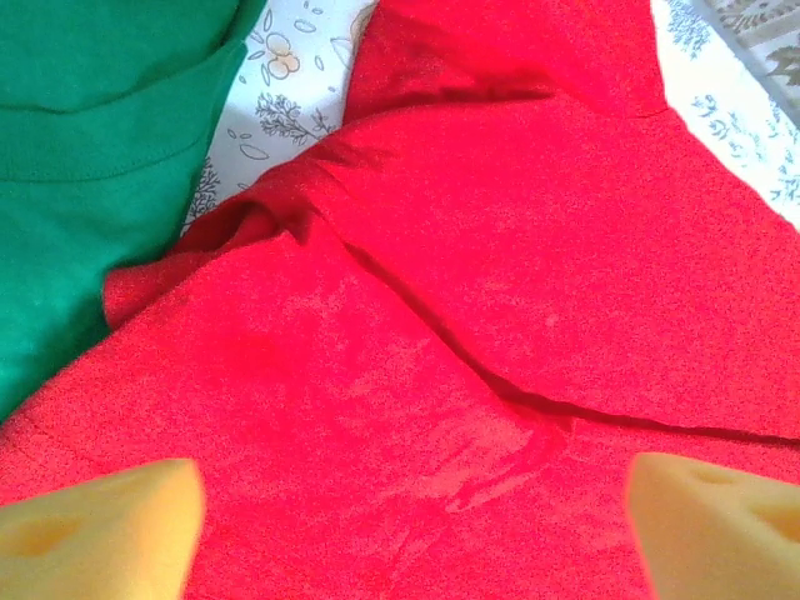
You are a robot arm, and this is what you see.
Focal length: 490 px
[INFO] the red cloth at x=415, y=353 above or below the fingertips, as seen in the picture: Above
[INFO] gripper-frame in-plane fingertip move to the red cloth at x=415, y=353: 0.3 centimeters to the right, 3.8 centimeters down
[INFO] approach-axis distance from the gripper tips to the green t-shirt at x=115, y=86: 8.9 centimeters
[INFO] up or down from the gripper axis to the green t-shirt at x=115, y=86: Up
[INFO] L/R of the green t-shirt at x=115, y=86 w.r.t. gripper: Left
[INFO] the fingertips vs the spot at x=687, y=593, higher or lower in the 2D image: Higher
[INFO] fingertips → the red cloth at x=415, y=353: 11.3 centimeters
